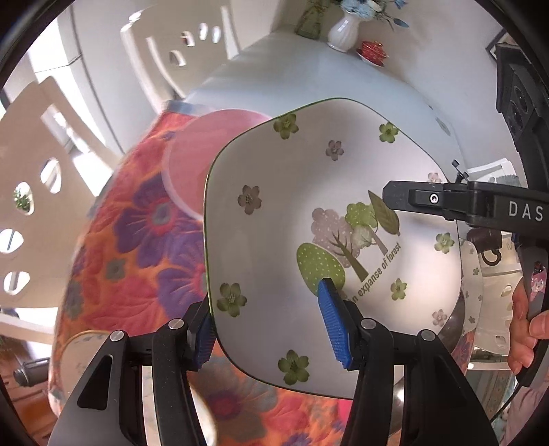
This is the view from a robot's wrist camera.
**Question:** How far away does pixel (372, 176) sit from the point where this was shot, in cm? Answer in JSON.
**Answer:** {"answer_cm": 14}

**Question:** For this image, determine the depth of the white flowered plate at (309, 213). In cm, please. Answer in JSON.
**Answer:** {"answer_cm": 13}

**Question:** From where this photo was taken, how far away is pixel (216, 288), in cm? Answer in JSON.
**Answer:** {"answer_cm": 9}

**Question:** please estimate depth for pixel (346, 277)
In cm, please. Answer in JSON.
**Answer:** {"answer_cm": 13}

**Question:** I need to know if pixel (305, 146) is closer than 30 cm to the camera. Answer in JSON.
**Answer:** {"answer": true}

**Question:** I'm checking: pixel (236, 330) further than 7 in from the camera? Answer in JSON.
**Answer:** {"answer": false}

